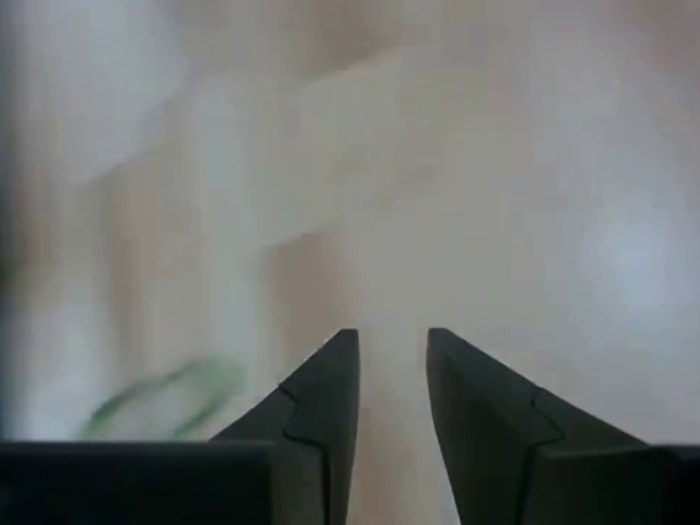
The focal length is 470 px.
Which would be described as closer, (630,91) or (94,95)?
(630,91)

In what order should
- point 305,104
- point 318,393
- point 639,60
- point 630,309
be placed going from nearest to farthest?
1. point 318,393
2. point 630,309
3. point 639,60
4. point 305,104

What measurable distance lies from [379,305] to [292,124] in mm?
99

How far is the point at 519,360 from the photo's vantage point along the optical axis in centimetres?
17.8

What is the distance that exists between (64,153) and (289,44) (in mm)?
142

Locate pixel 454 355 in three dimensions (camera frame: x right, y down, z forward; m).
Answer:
(0.020, 0.018, 0.090)

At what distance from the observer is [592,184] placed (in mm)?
185

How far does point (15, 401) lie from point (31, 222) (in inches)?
3.79

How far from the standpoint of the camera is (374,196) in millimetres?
209

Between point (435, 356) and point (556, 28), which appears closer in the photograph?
point (435, 356)

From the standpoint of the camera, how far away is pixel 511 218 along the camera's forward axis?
7.51 inches

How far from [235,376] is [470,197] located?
0.415ft

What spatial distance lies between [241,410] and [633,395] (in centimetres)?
15.2

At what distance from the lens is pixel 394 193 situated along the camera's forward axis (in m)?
0.207

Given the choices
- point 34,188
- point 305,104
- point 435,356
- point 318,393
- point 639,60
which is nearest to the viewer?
point 318,393

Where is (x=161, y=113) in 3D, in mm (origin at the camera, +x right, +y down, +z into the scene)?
(-101, -80, 254)

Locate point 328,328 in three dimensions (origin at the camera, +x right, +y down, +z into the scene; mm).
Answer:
(-9, 28, 201)

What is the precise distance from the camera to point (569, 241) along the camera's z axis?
0.599 ft

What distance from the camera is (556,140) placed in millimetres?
193

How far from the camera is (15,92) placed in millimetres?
290

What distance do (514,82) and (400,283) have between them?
0.327 feet

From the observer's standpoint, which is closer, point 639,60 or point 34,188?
point 639,60

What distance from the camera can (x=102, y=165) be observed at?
0.257m
